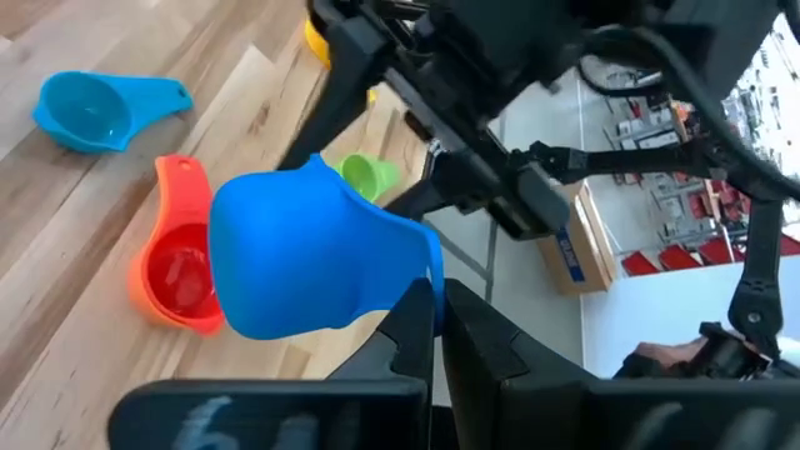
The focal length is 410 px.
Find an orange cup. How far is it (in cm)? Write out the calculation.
Position in the image: (170, 286)
Endpoints: (162, 156), (177, 326)
Size in pixels = sqrt((177 - 162)^2 + (326 - 156)^2) = 171 px
Physical size: about 13.8 cm
Distance = focal length * physical size / size in pixels = 410 * 13.8 / 171 = 33.1 cm
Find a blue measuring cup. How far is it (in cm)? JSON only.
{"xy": [95, 108], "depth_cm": 32.2}
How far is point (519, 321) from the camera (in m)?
2.55
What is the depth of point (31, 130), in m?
0.30
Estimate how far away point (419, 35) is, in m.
0.20
